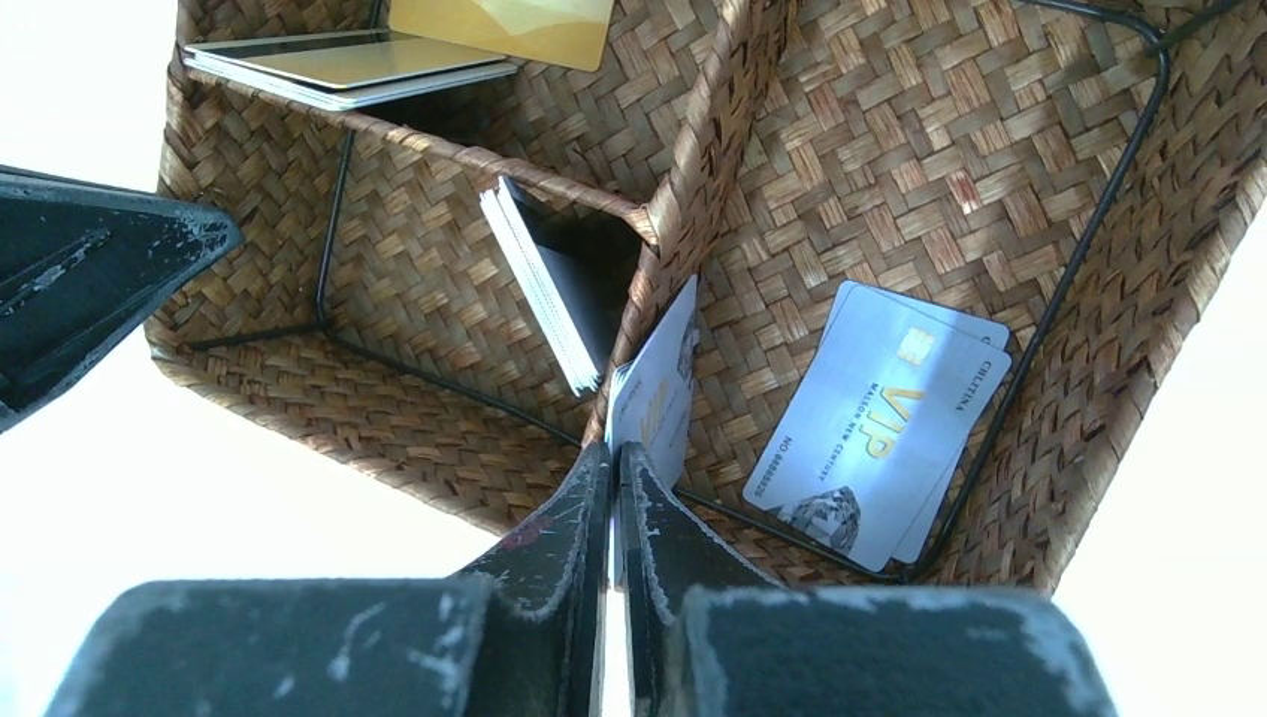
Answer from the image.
In terms of depth, which comes first from the camera: the white card at (661, 380) or the silver VIP card at (882, 426)?
The white card
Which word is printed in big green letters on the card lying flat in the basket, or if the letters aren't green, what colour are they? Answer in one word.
Gold
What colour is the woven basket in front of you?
Brown
Judging by the image, how wide do you think the silver VIP card at (882, 426) is?
Roughly 57 millimetres
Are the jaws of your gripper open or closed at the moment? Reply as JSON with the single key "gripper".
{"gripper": "closed"}
Please give distance of the white card at (661, 380) from the silver VIP card at (882, 426).
Roughly 87 millimetres
